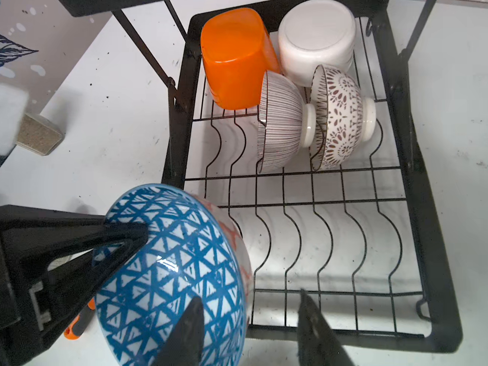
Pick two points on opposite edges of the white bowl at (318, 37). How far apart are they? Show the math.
True size: about 9.6 cm
Edge pixels: (278, 47), (355, 37)
Size in the image = sqrt((355 - 278)^2 + (47 - 37)^2) = 78 px
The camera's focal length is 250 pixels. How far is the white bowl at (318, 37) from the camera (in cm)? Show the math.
Depth = focal length * true size / size in the image = 250 * 9.6 / 78 = 30.8 cm
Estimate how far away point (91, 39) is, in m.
0.606
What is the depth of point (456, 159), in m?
0.308
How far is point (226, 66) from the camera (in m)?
0.312
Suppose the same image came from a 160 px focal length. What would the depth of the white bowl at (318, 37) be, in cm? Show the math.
Depth = focal length * true size / size in the image = 160 * 9.6 / 78 = 19.7 cm
